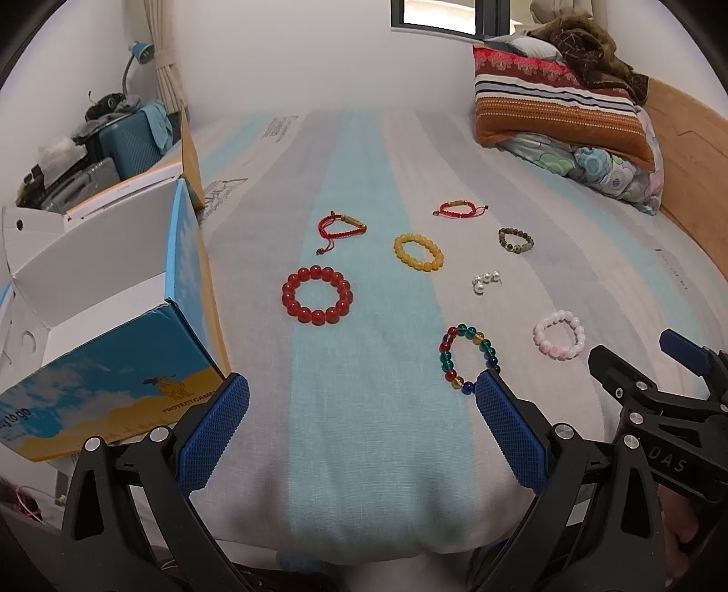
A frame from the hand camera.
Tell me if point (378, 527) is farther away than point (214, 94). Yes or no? no
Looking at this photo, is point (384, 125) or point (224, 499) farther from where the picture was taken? Point (384, 125) is farther.
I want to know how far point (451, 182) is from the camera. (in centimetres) Around 52.3 centimetres.
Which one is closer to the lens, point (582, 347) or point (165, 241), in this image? Point (582, 347), I think.
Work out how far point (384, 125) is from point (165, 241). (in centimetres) Estimated: 84.2 centimetres.
